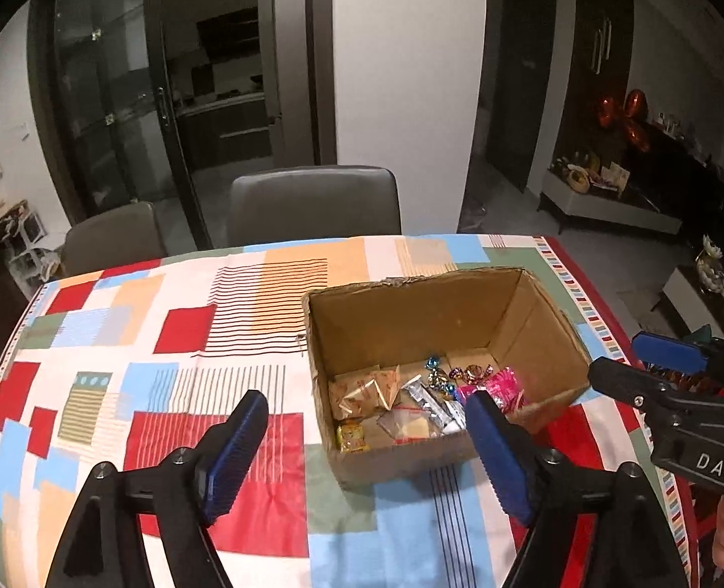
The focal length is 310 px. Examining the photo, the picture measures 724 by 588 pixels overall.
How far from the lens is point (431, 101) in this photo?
1.059 m

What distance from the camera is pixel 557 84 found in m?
1.624

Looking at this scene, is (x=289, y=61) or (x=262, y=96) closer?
(x=289, y=61)

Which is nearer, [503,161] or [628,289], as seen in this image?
[628,289]

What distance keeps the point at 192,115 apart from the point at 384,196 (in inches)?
121.07

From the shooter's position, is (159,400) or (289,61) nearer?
(159,400)

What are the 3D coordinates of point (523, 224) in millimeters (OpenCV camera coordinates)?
(1214, -543, 2065)

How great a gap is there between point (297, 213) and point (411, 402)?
1.502 feet

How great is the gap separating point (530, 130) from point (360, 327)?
112.57 inches

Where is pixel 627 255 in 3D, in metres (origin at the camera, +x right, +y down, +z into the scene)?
(2.247, -0.374, 1.873)

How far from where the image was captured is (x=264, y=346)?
41.2cm

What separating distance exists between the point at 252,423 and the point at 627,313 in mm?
2163

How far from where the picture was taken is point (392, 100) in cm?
105.2

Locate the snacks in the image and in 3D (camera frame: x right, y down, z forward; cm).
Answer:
(420,398), at (6.8, 12.0, 33.7)

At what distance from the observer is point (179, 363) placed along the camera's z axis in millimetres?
388

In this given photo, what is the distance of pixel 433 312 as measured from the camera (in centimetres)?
31.6

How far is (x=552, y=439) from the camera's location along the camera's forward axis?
0.980 feet

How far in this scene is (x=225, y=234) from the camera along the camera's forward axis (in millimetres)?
1923
